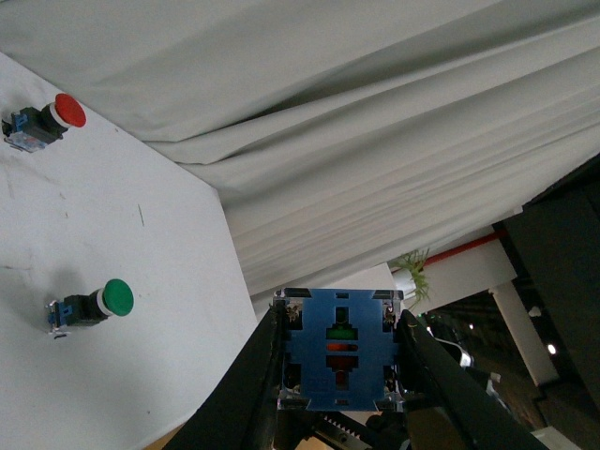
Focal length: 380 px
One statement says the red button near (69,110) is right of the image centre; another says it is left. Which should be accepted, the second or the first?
the second

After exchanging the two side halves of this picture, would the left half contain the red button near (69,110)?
no

